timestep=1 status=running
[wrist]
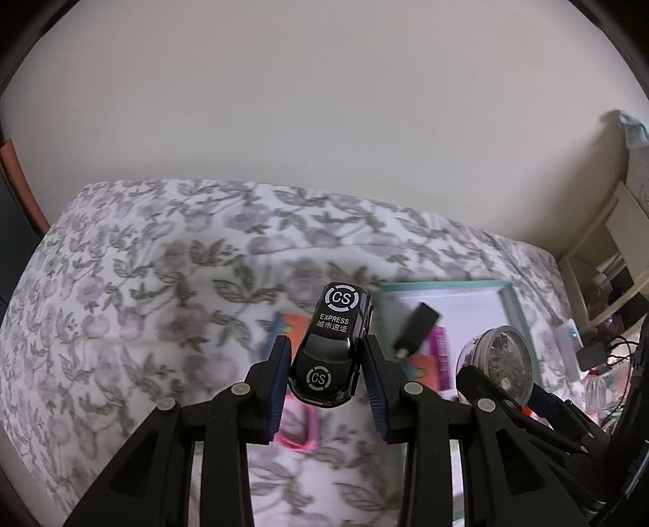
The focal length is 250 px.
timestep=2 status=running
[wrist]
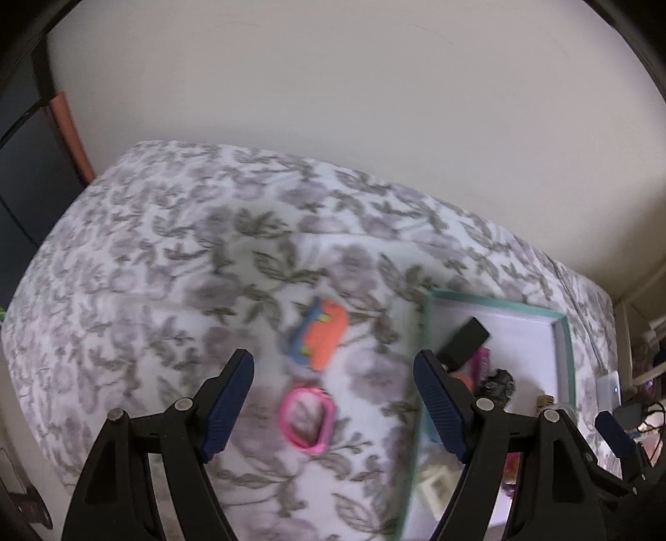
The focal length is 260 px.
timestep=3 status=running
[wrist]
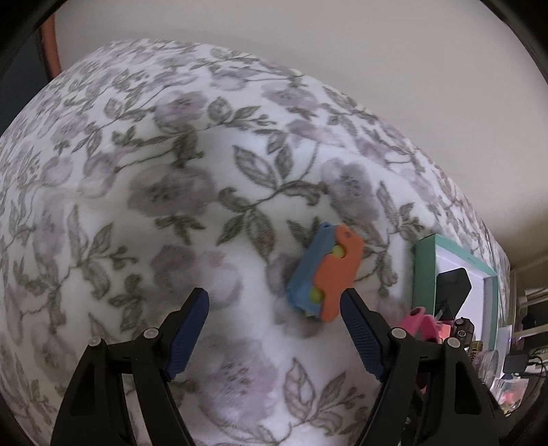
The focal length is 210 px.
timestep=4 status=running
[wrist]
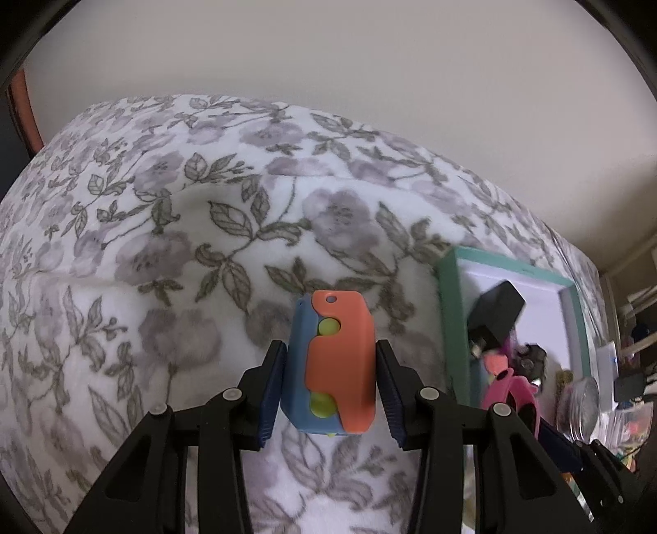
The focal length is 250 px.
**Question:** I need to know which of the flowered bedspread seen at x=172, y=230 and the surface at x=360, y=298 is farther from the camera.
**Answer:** The flowered bedspread seen at x=172, y=230

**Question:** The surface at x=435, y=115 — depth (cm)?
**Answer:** 26.0 cm

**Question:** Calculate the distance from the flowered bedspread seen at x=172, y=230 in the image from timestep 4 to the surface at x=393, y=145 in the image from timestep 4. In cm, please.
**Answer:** 27.3 cm

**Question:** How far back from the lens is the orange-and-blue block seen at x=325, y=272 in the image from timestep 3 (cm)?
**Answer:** 13.9 cm

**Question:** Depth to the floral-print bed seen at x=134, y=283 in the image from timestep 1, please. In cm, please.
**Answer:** 29.2 cm

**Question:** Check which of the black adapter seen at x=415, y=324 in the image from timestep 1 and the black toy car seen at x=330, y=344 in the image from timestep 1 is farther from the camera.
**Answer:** The black adapter

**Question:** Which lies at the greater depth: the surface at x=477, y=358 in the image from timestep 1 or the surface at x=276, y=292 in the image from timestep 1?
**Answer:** The surface at x=276, y=292 in the image from timestep 1

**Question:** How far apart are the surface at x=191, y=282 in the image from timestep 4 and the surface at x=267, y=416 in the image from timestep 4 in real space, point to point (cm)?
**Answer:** 12.8 cm

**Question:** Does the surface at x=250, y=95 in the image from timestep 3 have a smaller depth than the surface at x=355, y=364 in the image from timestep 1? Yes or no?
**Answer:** No

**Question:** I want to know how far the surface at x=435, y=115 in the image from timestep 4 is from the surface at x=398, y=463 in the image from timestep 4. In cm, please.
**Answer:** 38.1 cm

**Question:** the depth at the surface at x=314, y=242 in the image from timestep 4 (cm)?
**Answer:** 19.9 cm

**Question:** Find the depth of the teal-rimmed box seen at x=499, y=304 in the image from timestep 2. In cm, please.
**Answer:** 25.7 cm

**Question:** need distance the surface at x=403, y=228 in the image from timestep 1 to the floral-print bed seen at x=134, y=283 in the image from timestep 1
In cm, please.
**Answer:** 43.0 cm

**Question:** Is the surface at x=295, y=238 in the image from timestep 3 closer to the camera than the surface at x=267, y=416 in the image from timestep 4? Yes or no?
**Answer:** No

